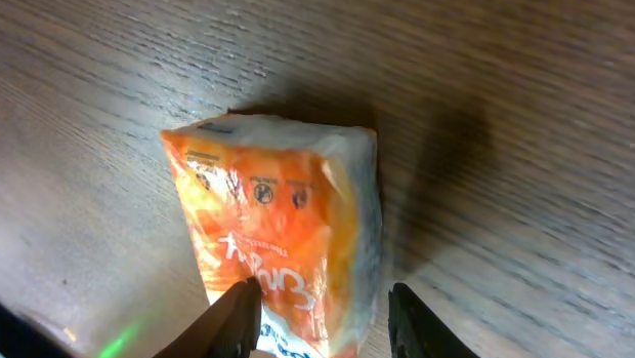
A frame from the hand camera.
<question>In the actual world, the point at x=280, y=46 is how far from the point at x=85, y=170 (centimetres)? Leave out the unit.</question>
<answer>12.5</answer>
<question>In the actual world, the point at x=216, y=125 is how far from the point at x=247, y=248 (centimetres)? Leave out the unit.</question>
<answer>3.3</answer>
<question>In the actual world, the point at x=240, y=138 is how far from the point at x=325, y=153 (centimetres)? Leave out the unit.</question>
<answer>2.3</answer>
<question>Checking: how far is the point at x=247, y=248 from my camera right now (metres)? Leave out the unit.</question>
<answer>0.083</answer>
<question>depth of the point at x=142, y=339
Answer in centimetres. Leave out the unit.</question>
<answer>21.8</answer>
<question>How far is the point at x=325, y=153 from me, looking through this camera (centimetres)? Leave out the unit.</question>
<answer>6.8</answer>
